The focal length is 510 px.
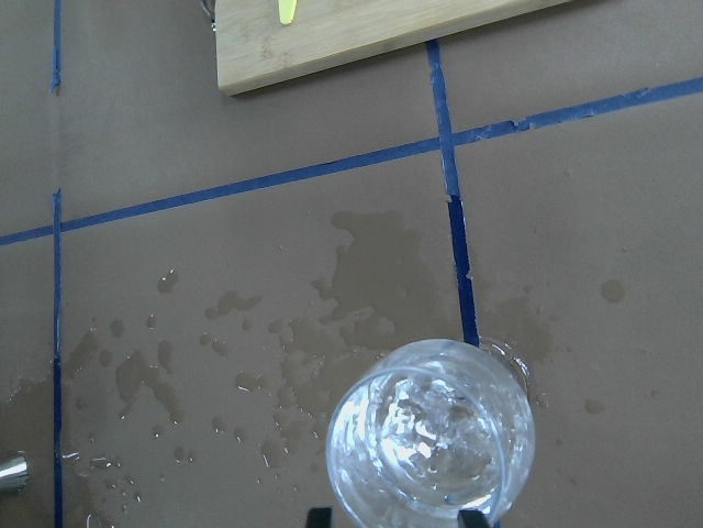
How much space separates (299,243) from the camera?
41.7 cm

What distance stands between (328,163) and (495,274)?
0.529 ft

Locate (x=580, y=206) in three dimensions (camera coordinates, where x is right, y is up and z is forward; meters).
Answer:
(0.154, 0.038, 0.343)

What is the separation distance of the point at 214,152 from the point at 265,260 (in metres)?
0.114

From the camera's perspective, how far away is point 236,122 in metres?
0.453

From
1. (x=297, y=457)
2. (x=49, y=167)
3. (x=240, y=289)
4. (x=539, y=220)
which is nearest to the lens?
(x=539, y=220)

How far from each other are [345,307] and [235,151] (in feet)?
0.572

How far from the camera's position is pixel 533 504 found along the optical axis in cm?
33.1

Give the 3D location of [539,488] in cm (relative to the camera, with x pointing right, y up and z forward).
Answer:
(12.2, -14.8, 33.1)

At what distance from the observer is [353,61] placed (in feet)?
1.355

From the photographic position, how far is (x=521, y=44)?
0.371 meters

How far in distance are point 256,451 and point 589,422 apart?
0.248 meters

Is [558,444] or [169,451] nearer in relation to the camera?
[558,444]

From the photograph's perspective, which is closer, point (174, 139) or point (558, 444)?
point (558, 444)

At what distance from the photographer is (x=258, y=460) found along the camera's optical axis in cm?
40.6

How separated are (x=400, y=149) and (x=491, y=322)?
149 millimetres

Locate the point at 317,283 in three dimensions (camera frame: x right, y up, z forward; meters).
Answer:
(-0.028, -0.017, 0.406)

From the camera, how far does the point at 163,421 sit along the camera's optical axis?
0.443 metres

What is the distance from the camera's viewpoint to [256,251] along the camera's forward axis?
0.431 metres

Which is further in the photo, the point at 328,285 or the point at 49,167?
the point at 49,167

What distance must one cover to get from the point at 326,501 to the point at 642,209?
30.2 centimetres

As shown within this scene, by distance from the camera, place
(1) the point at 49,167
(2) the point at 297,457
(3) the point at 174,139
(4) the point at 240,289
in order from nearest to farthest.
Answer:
(2) the point at 297,457 < (4) the point at 240,289 < (3) the point at 174,139 < (1) the point at 49,167

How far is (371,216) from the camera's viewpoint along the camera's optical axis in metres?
0.397
